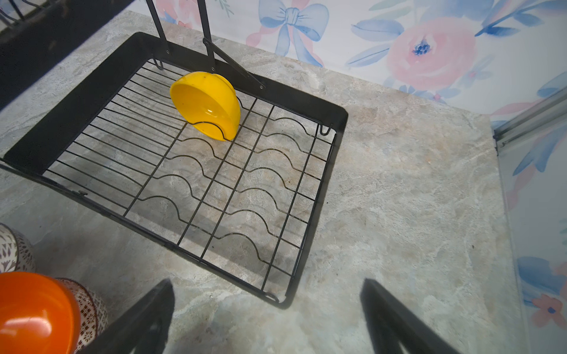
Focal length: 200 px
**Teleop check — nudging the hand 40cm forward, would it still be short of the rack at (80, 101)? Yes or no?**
no

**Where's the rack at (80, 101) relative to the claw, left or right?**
Pretty sure it's left.

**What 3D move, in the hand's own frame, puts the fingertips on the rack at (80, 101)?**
The gripper should go 29.6cm to the left, 4.8cm up and 27.6cm forward.

